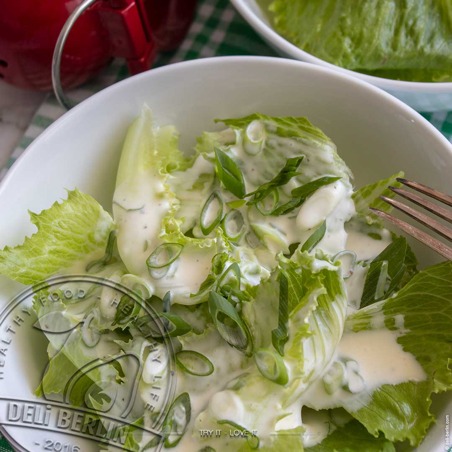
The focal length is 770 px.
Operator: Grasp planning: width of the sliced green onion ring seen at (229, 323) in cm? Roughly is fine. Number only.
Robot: 1
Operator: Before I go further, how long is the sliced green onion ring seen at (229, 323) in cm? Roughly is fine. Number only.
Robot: 3
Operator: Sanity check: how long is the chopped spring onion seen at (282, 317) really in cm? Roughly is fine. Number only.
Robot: 3
